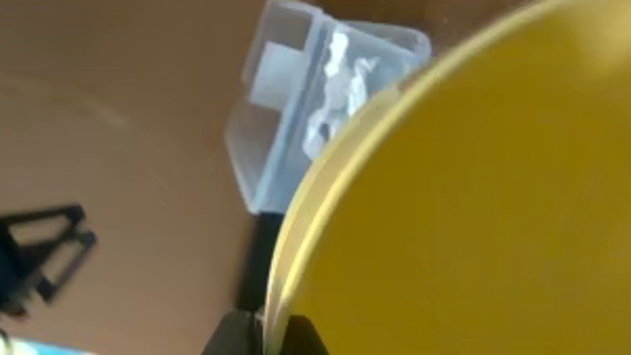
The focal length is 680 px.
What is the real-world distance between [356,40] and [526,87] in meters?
0.541

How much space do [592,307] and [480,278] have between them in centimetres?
2.5

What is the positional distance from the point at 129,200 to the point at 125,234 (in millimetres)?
56

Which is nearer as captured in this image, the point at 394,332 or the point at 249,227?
the point at 394,332

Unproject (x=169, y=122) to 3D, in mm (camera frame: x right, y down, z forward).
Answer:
(-238, -89, 1089)

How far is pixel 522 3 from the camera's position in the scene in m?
0.454

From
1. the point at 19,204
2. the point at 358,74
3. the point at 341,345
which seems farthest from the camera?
the point at 19,204

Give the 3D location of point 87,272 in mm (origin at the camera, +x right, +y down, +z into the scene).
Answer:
(-373, 153, 1110)

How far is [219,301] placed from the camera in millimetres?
1176

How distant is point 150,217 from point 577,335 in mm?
1029

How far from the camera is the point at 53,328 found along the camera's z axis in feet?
3.671

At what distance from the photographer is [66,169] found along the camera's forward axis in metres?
1.067

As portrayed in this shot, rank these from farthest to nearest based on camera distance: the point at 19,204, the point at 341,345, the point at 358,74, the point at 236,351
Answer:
the point at 19,204 → the point at 358,74 → the point at 341,345 → the point at 236,351

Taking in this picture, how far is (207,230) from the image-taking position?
1143 millimetres

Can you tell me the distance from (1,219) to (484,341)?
1.682ft

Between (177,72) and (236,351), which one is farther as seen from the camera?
(177,72)

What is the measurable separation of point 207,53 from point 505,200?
0.994m

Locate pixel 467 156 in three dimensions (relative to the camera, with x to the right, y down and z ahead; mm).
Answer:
(26, -4, 120)

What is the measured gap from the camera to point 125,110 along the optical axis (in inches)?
42.03

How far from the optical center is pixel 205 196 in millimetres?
1130

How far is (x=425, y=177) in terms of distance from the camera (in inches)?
4.69

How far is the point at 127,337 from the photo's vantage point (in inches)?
45.38

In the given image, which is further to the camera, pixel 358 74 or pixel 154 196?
pixel 154 196
